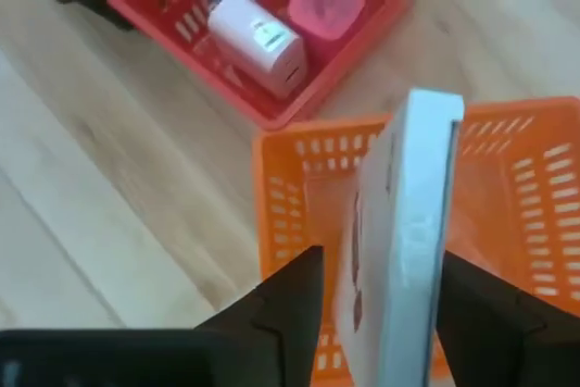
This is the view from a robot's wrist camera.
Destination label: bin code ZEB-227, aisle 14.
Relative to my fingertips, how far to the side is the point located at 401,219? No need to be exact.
3 millimetres to the right
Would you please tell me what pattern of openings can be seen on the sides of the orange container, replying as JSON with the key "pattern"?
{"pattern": "rows of small elongated slots"}
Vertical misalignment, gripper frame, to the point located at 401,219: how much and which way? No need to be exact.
24 millimetres up
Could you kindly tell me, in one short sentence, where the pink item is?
The pink item is in the red basket, next to a white object.
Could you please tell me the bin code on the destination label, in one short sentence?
The bin code is ZEB-227.
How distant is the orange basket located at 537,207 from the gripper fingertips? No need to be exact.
126 millimetres
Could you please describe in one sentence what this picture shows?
A black gripper holds a thin, pale box-like object over an orange basket on a wood-look surface, with a red basket holding a few items nearby.
